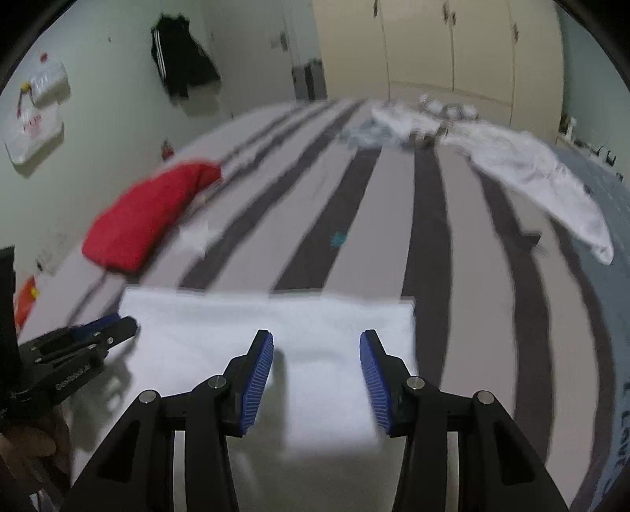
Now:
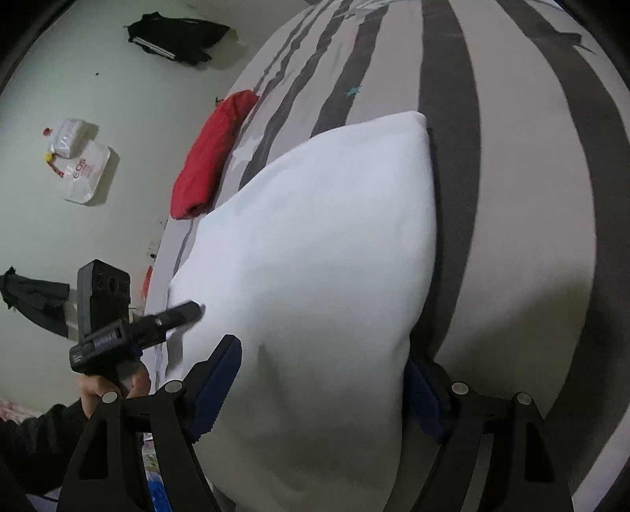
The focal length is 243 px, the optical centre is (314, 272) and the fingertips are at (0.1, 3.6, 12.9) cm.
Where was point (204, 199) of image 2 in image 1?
[132, 267]
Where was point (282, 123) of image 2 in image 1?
[247, 231]
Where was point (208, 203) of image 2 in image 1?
[134, 272]
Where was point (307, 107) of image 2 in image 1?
[282, 229]
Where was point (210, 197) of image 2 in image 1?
[139, 268]
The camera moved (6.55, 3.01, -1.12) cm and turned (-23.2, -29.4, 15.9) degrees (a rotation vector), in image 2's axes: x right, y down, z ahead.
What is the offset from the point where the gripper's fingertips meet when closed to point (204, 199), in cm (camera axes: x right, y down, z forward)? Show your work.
Same point in image 1: (132, 267)
Lens distortion: too large to triangulate
Depth ≈ 30.0 cm
Right of the camera ≈ -15.3 cm
Down from the camera ≈ -10.0 cm
From the fingertips = (right, down, depth) - fingertips = (-15.3, -10.0, 30.0) - (0.1, 3.6, 12.9) = (-15.4, -13.6, 17.1) cm
Would the fingertips close on that exact spot? no
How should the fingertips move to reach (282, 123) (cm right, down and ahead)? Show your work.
Same point in image 1: (247, 231)
Lens distortion: noticeable, but triangulation still works here
With the camera's turn undone = (247, 231) rotated by (23.2, 29.4, -15.9) degrees = (349, 123)
Shift in x = 349 - 282 = 67 px
Pixels from centre = 349 - 314 = 35 px
Depth = (focal length × move right - pixels from centre × move ahead) / shift = (243 × 6.55 - 35 × (-1.12)) / 67 = (1591.65 - (-39.2)) / 67 = 1630.85 / 67 = 24.3 cm
Right of the camera ≈ -3.8 cm
Down from the camera ≈ -17.3 cm
From the fingertips = (right, down, depth) - fingertips = (-3.8, -17.3, 24.3) - (0.1, 3.6, 12.9) = (-3.9, -20.9, 11.4) cm
Would the fingertips close on that exact spot? no
